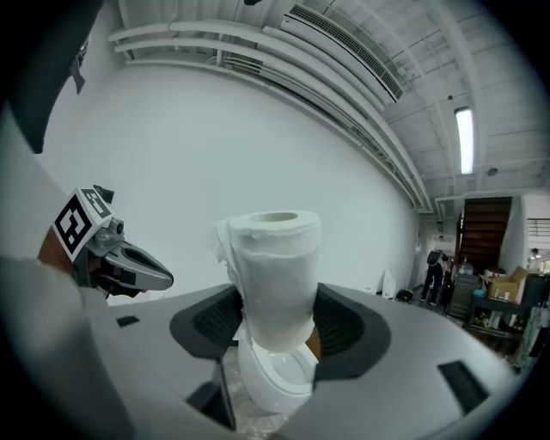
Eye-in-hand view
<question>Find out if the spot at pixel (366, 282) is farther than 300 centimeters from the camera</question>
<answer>No.</answer>
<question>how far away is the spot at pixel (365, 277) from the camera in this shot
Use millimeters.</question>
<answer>1573 millimeters.</answer>
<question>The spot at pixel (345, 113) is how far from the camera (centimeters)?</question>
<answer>113.1 centimeters.</answer>
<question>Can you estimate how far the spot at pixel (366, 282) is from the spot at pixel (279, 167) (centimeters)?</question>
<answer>196.5 centimeters.</answer>
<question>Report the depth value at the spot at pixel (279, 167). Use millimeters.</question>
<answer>1083 millimeters.</answer>
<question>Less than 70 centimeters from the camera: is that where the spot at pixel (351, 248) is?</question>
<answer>No.</answer>
